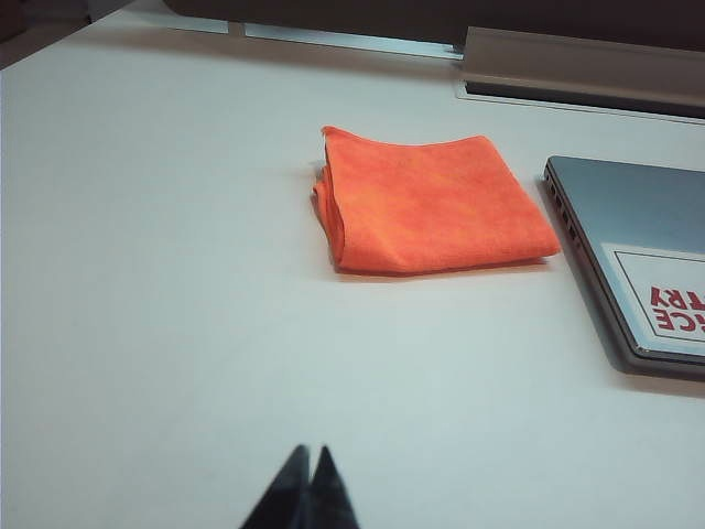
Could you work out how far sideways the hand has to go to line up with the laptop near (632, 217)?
Right: 8 inches

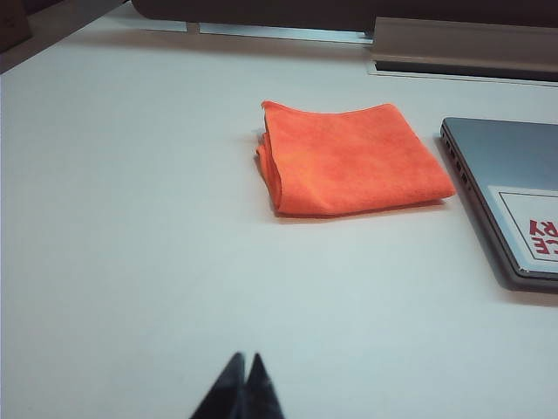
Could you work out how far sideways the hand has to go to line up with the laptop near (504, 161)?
Right: 8 inches

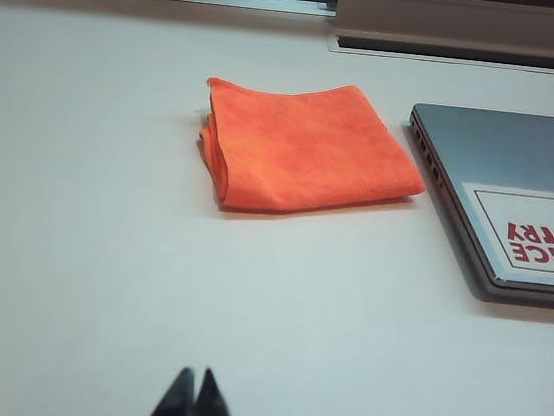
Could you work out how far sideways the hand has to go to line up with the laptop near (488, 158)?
Right: 8 inches

